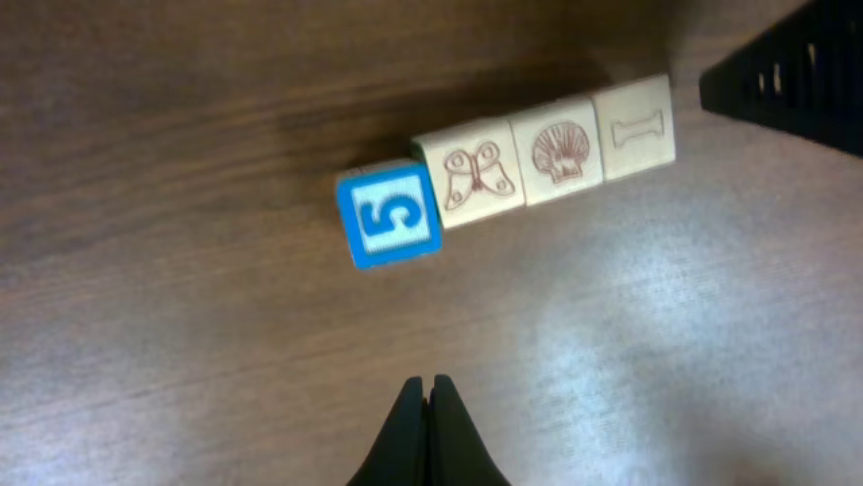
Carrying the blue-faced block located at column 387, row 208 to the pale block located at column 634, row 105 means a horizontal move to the right in the frame.
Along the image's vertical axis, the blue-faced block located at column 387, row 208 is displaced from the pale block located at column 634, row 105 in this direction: down.
